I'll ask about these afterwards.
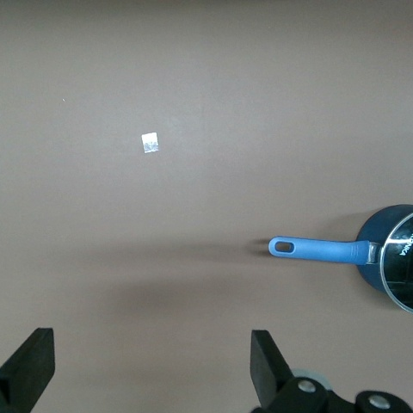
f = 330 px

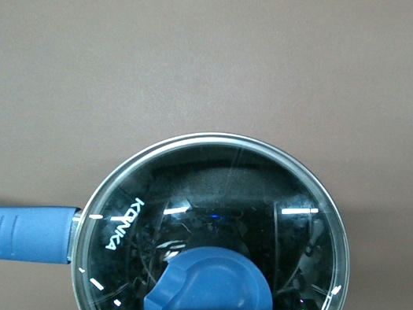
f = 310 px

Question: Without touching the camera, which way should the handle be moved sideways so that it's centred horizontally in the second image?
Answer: right

